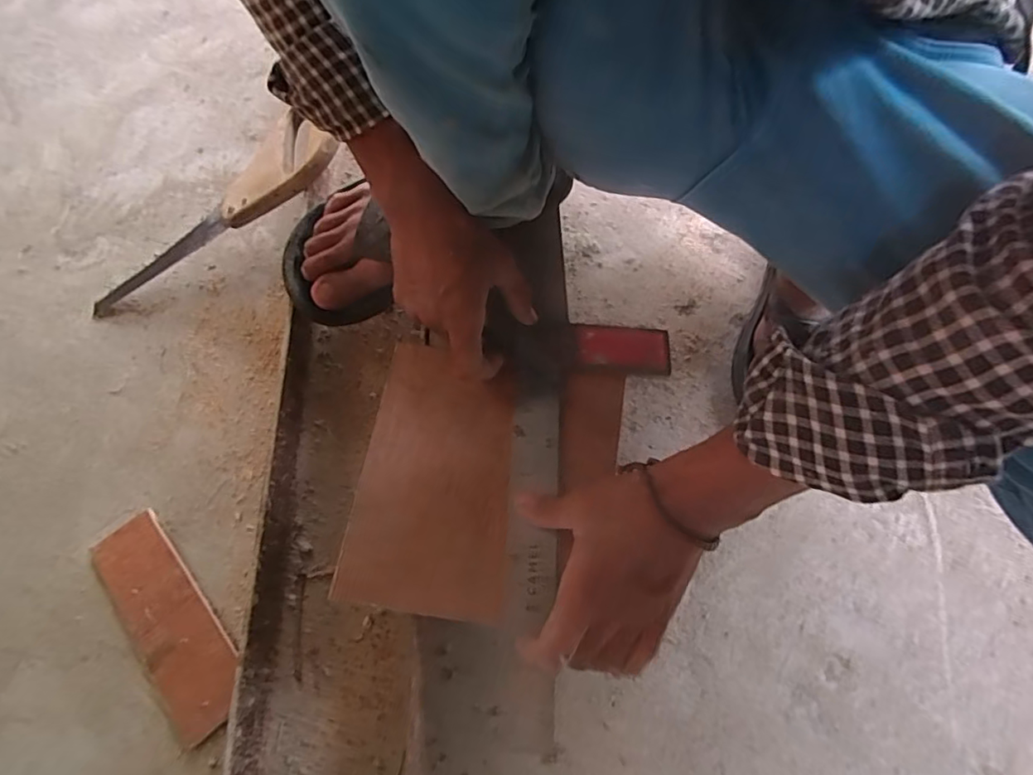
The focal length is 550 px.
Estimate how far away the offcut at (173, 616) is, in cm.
45.4
